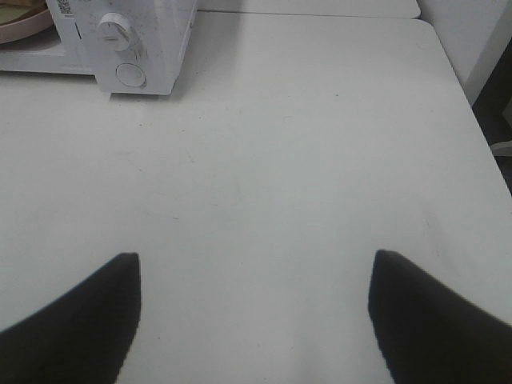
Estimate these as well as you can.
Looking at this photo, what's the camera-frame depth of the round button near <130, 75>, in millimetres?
498 millimetres
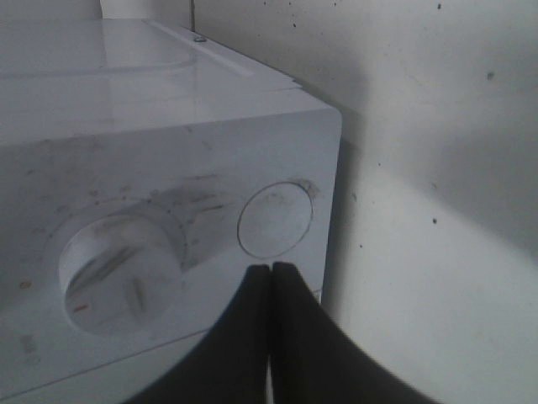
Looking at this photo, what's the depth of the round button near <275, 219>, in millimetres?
173 millimetres
